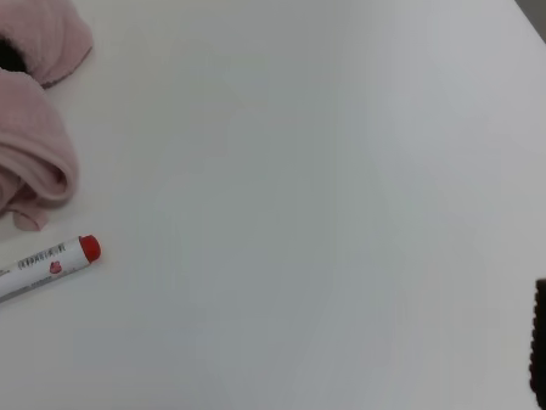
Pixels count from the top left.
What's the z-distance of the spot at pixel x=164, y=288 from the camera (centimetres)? approximately 39.4 cm
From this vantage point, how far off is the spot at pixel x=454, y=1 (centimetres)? approximately 51.4 cm
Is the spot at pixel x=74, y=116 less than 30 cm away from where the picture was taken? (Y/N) N
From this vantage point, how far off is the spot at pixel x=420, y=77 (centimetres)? approximately 47.4 cm
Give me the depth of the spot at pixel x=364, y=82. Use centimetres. approximately 47.5 cm
